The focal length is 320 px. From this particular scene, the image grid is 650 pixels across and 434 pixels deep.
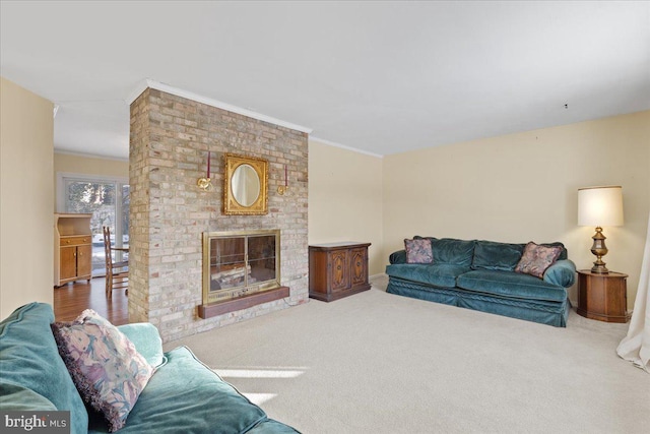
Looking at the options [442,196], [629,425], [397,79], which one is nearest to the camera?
[629,425]

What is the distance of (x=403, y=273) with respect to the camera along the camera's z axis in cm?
483

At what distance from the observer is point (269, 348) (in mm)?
2926

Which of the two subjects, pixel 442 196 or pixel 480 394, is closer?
pixel 480 394

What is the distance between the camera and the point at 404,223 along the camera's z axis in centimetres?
620

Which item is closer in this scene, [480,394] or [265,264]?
[480,394]

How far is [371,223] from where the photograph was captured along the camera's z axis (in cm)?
634

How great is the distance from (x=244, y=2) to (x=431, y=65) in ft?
5.22

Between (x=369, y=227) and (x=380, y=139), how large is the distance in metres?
1.80

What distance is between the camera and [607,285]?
362cm

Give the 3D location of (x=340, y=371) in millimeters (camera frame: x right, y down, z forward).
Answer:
(123, 1210, 2484)

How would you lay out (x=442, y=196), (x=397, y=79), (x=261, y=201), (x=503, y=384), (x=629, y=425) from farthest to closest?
(x=442, y=196) → (x=261, y=201) → (x=397, y=79) → (x=503, y=384) → (x=629, y=425)

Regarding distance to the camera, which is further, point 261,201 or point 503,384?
point 261,201

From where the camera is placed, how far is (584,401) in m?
2.06

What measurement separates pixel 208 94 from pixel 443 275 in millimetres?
3711

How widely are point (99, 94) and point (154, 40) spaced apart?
150 centimetres

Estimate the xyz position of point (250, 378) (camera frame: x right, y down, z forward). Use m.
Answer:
(-0.56, 1.22, 2.39)

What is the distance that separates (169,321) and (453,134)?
462 cm

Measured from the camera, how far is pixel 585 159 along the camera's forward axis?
14.0ft

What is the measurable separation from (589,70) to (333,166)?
3536mm

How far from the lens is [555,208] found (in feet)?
14.8

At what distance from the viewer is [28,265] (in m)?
3.25

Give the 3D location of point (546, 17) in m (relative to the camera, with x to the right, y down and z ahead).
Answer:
(1.44, -1.29, 2.05)
